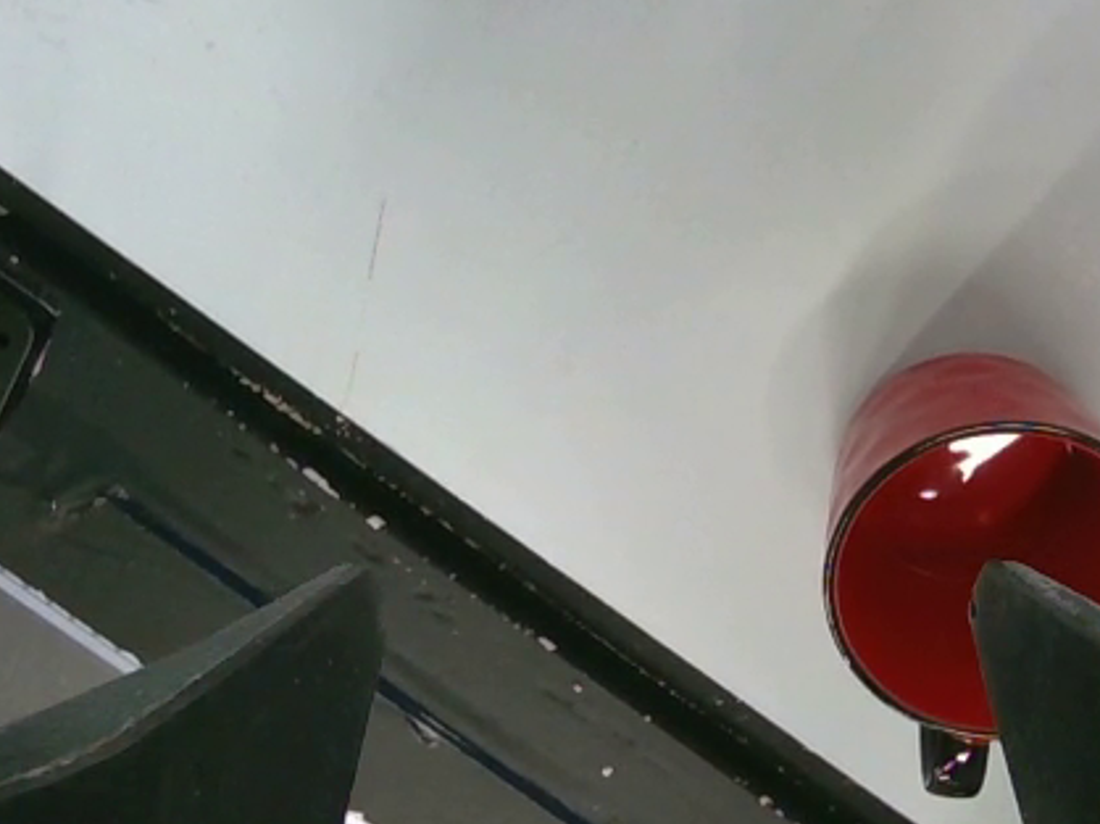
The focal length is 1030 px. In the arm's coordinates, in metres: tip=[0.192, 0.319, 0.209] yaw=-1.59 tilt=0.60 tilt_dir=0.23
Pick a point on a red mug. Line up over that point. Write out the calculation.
Red mug: pixel (1003, 540)
Where the gripper would land: (781, 338)
Gap right in the image ~ 0.074 m
Gap up in the image ~ -0.064 m
Image right, in the arm's axes = (cos(yaw), sin(yaw)) = (cos(-1.59), sin(-1.59)) = (-0.019, -1.000)
Image up, in the arm's axes = (-sin(yaw), cos(yaw)) = (1.000, -0.019)
Move = gap right * image right + gap up * image up = 0.074 * (-0.019, -1.000) + (-0.064) * (1.000, -0.019) = (-0.065, -0.073) m
Goal = tip + move = (0.192, 0.319) + (-0.065, -0.073) = (0.127, 0.246) m
Distance to move = sqrt((-0.065)**2 + (-0.073)**2) = 0.098 m
Lined up before moving (within 0.02 m)? 0.098 >= 0.02, so no
